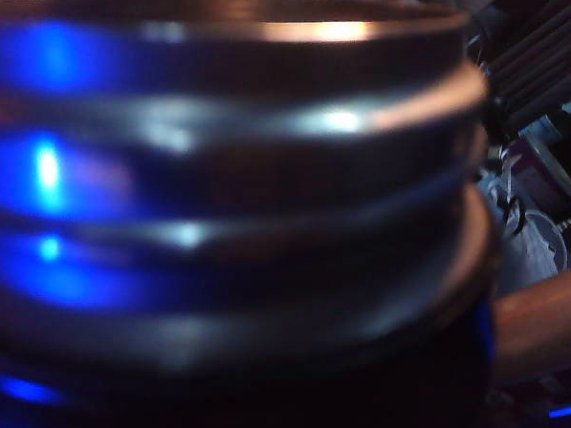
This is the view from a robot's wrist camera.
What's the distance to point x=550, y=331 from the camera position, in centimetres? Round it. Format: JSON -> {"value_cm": 28}
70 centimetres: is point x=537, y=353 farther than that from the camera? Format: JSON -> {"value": false}
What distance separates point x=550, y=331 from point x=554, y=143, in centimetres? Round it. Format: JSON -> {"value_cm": 84}
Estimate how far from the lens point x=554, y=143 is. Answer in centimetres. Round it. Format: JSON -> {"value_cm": 97}
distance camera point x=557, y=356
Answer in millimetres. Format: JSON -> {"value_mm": 274}
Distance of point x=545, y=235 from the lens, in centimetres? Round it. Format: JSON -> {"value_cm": 47}
